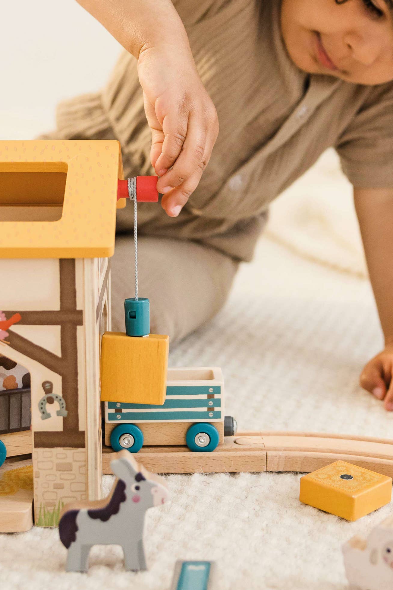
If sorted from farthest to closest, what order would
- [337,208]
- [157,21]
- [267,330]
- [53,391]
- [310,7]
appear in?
[337,208] > [267,330] > [310,7] > [157,21] > [53,391]

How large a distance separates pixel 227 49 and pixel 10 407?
470mm

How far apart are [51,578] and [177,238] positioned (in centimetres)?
62

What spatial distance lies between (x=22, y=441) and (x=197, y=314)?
407 mm

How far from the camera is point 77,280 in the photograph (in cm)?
58

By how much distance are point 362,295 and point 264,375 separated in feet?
1.24

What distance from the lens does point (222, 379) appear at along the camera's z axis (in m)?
0.77

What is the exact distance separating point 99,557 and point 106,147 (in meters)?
0.26

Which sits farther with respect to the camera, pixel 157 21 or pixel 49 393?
pixel 157 21

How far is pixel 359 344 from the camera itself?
1082 millimetres

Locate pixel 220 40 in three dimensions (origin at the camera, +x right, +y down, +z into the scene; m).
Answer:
(0.03, -0.26, 0.99)

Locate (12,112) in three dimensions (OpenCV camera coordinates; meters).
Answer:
(-0.30, -0.30, 1.56)

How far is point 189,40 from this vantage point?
890 millimetres

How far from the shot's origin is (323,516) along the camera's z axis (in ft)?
2.16

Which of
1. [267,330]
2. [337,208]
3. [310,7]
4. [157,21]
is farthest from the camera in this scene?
[337,208]

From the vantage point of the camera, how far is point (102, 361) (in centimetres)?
65

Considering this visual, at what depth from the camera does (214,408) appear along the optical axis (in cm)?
72

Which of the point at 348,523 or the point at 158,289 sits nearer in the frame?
the point at 348,523

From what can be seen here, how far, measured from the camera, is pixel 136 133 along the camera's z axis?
3.53 feet

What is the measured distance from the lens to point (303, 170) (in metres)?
1.13

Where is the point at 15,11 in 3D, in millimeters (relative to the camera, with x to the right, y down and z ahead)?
(-350, -547, 1828)

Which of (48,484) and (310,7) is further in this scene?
(310,7)

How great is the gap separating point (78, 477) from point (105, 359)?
8cm
